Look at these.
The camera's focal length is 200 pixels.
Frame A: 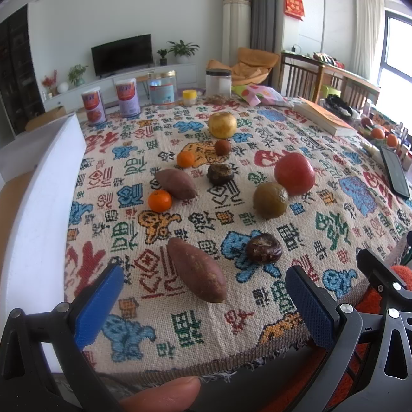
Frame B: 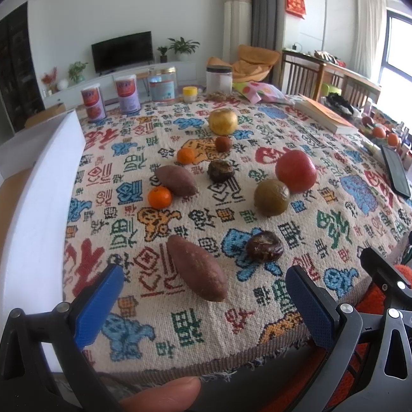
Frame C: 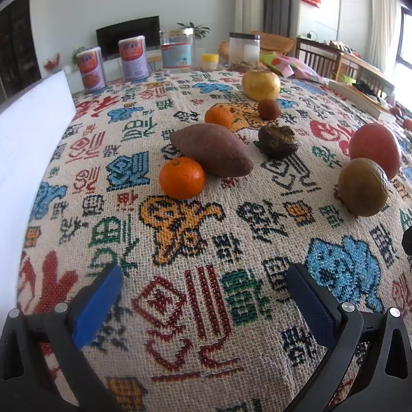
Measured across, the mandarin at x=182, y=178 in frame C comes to 3.3 cm.
